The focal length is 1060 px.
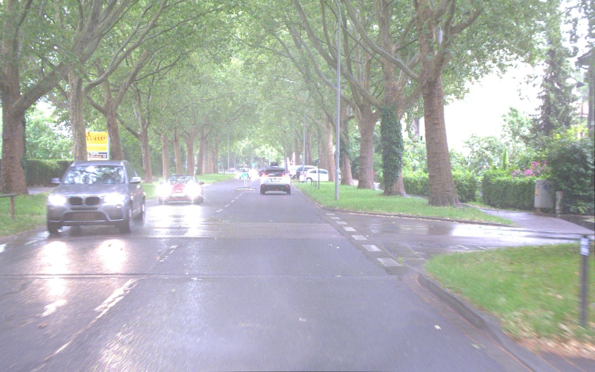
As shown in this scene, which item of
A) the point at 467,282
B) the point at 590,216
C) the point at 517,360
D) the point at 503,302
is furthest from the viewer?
the point at 590,216

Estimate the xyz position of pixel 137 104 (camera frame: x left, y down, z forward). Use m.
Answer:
(11.26, -5.52, 75.53)

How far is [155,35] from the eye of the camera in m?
58.9

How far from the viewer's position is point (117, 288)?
12941mm

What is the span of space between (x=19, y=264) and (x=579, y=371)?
10119 mm

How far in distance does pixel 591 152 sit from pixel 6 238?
73.7ft

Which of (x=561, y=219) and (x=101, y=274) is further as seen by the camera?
(x=561, y=219)

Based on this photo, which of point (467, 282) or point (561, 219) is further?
point (561, 219)

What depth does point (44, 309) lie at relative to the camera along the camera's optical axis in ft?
35.8

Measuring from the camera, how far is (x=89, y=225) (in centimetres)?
2392

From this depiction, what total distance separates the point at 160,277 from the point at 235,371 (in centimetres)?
631

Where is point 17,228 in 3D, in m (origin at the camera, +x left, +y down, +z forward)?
(6.15, 1.02, 23.45)

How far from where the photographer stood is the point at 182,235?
22108 mm

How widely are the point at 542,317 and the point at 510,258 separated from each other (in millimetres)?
7002

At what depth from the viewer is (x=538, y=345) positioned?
8.93m

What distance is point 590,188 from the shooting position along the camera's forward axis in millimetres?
37417

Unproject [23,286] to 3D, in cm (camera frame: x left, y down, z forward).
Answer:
(335, 128, 1307)

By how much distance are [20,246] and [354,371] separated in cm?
1993

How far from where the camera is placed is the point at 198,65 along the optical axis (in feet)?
244

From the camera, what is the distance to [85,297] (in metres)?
11.8

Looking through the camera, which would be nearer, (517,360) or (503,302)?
(517,360)

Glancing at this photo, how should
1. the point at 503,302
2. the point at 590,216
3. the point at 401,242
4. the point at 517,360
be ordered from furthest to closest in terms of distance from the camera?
the point at 590,216 > the point at 401,242 > the point at 503,302 > the point at 517,360

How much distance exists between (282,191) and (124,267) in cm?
4589
